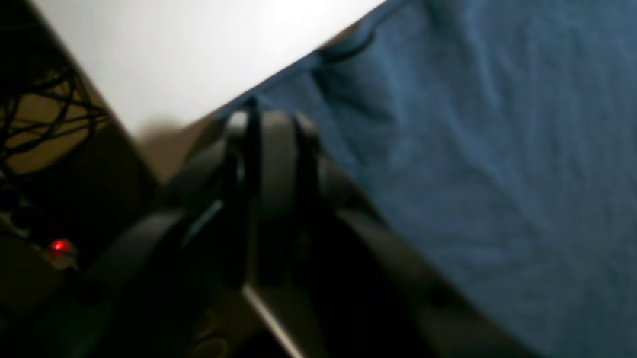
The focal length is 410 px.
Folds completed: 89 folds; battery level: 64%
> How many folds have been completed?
A total of 89 folds have been completed.
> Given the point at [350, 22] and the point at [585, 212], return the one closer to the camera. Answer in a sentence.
The point at [350, 22] is closest.
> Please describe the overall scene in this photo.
A dark gripper, blurred in the foreground, is positioned at the edge of a white surface on which a blue cloth is lying. To the left, beyond the edge of the surface, there is a dark area with tangled cables and a small glowing red light.
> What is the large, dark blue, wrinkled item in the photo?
It is a piece of dark blue fabric.
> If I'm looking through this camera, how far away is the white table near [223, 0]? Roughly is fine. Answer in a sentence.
The depth is 0.13 metres.
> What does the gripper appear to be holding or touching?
The edge of the blue fabric
